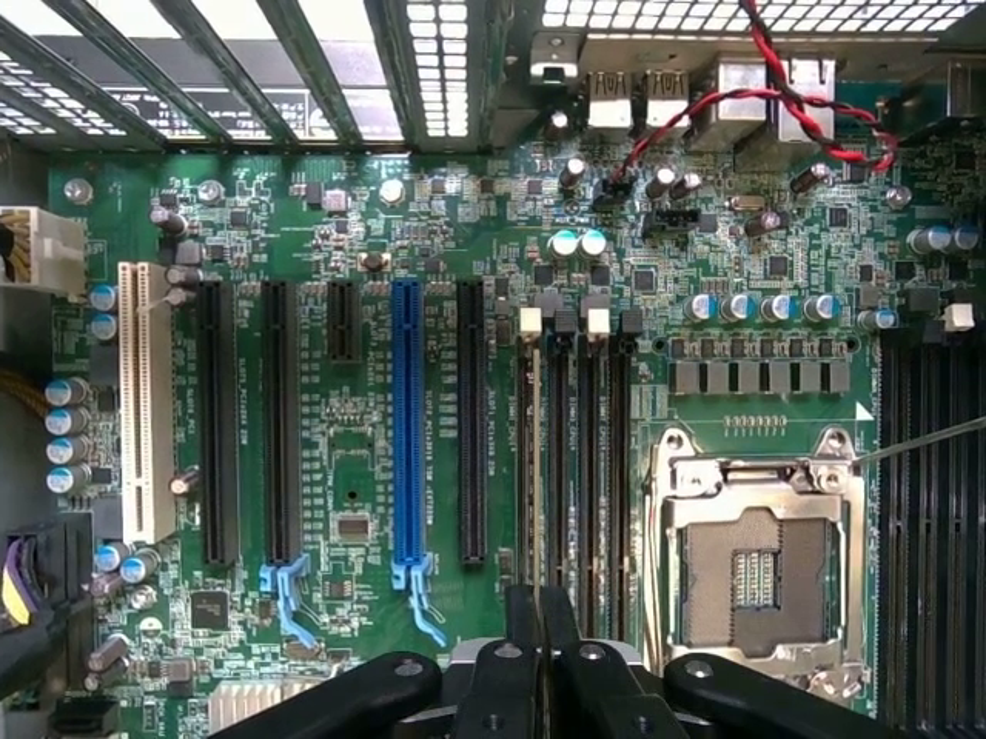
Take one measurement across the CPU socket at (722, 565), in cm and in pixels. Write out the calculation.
Physical size: about 7.7 cm
Edges: (644, 566), (863, 564)
Size in pixels = sqrt((863 - 644)^2 + (566 - 564)^2) = 219 px
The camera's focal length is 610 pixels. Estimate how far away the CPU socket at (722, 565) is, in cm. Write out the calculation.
Distance = focal length * physical size / size in pixels = 610 * 7.7 / 219 = 21.4 cm
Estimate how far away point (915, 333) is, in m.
0.19
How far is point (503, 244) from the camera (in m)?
0.20
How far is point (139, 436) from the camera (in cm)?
18.5
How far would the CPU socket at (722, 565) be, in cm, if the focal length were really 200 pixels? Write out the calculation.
Distance = focal length * physical size / size in pixels = 200 * 7.7 / 219 = 7.0 cm
